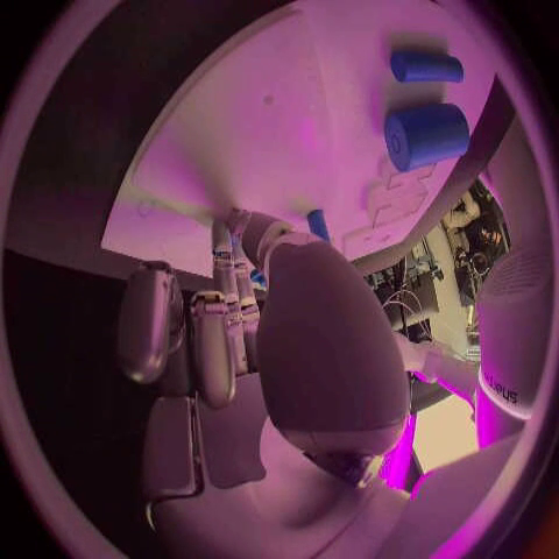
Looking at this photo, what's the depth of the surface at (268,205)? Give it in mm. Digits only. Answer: 134
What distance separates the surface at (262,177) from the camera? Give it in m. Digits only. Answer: 0.106
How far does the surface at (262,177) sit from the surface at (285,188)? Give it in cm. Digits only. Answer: 2.3
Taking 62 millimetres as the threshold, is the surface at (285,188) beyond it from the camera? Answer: yes
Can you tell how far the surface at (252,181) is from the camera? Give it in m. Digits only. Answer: 0.107
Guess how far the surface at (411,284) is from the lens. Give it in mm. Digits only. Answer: 1169
